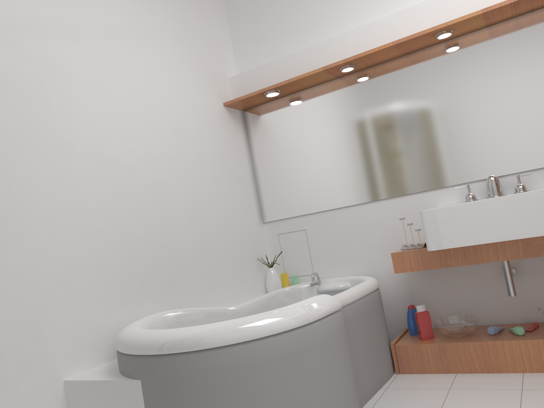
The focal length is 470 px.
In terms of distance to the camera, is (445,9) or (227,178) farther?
(227,178)

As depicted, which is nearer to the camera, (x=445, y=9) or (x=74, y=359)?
(x=74, y=359)

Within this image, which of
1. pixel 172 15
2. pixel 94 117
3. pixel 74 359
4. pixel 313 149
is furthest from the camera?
pixel 313 149

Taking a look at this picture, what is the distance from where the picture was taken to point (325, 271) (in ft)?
11.1

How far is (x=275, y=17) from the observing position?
3.51m

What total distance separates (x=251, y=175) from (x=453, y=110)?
4.91ft

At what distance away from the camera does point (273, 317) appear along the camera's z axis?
68.0 inches

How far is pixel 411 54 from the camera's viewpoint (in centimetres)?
303

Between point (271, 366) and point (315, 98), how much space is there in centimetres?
217

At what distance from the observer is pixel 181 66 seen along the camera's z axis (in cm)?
310

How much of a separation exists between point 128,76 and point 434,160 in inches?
75.3

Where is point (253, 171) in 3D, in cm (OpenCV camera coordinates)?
(-15, -25, 363)

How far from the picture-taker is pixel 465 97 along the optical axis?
288cm

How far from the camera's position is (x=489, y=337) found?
2600 millimetres

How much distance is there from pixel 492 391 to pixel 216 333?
58.5 inches

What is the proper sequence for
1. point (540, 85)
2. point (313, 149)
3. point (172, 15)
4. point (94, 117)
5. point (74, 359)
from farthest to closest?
point (313, 149)
point (172, 15)
point (540, 85)
point (94, 117)
point (74, 359)

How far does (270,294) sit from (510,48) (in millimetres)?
2077

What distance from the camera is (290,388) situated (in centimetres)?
169

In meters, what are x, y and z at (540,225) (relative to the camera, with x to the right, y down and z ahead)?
(1.27, 0.10, 2.23)

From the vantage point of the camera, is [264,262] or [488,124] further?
[264,262]

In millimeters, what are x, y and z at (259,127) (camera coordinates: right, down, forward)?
(-95, -587, 3601)

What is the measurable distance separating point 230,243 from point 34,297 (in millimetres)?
1445

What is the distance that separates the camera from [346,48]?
10.2 feet
